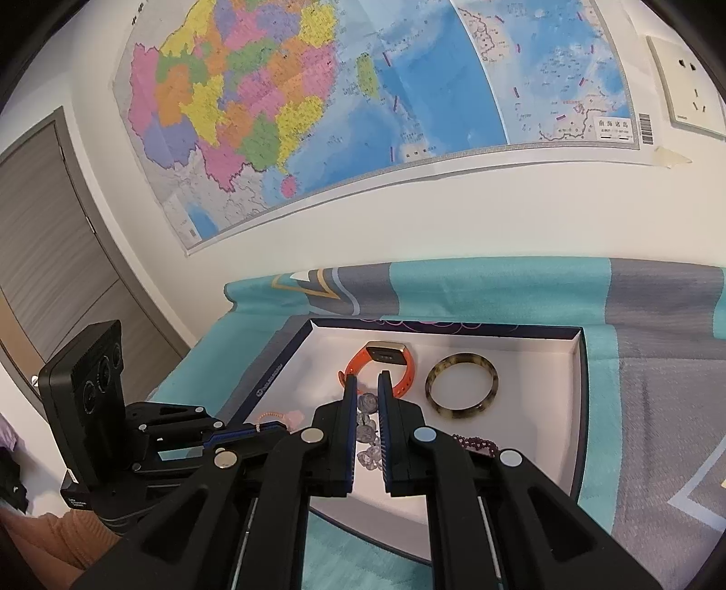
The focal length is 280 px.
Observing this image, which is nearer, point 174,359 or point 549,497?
point 549,497

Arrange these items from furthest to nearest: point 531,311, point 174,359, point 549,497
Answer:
1. point 174,359
2. point 531,311
3. point 549,497

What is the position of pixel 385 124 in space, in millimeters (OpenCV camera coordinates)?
(21, -188, 230)

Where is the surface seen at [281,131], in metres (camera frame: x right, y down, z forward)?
(-0.105, -0.227, 0.284)

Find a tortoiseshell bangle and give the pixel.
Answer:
(463, 391)

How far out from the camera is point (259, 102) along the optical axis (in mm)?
261

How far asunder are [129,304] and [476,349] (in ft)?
4.920

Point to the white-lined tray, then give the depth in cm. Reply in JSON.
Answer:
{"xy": [575, 398], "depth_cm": 15.6}

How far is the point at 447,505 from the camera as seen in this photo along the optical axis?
0.158 feet

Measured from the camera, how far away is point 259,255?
0.485m

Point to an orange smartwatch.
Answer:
(386, 366)

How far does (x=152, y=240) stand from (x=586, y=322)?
115.6 cm

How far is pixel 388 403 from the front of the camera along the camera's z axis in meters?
0.095

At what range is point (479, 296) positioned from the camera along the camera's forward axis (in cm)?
28.5

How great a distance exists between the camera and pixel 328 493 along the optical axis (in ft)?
0.208

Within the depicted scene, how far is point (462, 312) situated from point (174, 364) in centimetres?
149.1

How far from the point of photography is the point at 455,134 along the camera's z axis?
0.684ft

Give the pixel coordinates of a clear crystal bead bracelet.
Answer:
(369, 425)

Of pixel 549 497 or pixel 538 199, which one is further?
pixel 538 199

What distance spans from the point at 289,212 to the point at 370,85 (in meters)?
0.221

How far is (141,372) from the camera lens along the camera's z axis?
3.444 feet
